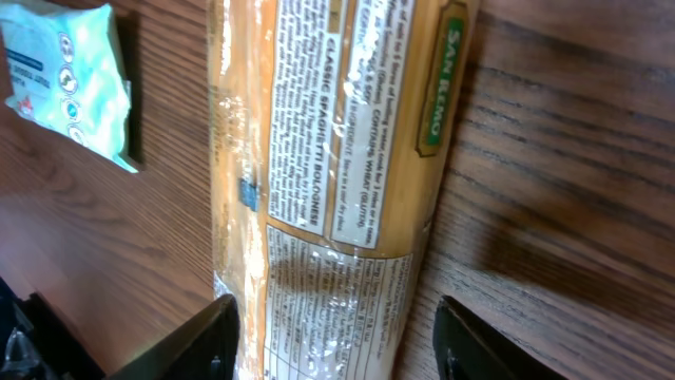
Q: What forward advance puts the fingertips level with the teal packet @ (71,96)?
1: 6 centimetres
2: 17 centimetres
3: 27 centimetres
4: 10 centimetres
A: 4
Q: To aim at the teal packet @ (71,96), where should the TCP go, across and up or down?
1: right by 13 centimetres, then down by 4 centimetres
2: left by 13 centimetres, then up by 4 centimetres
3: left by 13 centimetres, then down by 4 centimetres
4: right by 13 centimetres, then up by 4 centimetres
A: 2
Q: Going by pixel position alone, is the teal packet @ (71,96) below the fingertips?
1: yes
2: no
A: 2
